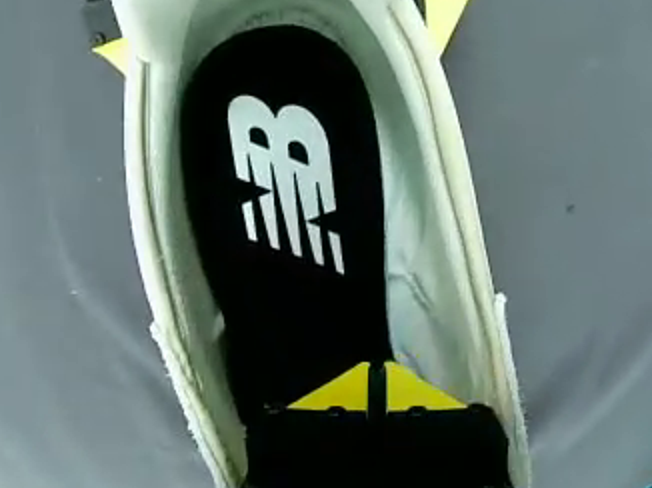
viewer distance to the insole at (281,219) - 131 millimeters
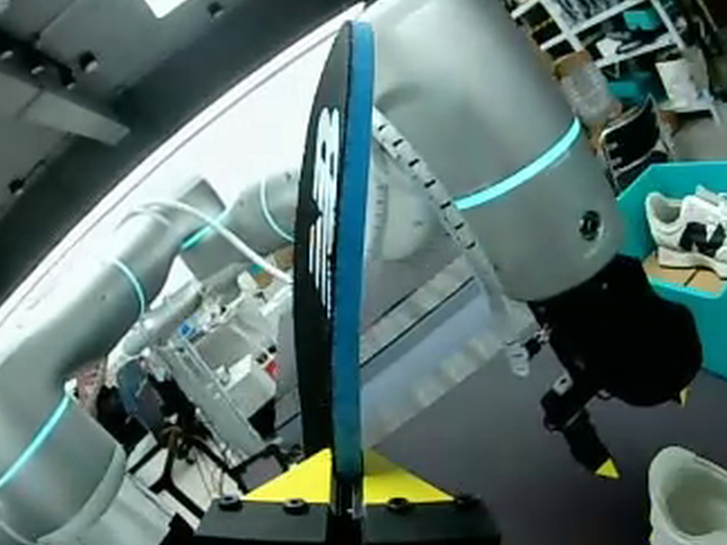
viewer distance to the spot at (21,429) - 306 millimeters
